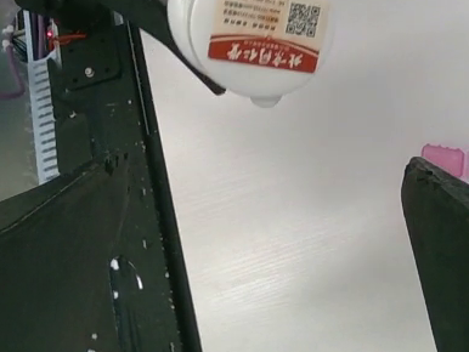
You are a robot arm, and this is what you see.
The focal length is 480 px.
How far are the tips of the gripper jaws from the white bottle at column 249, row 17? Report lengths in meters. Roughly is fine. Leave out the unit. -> 0.05
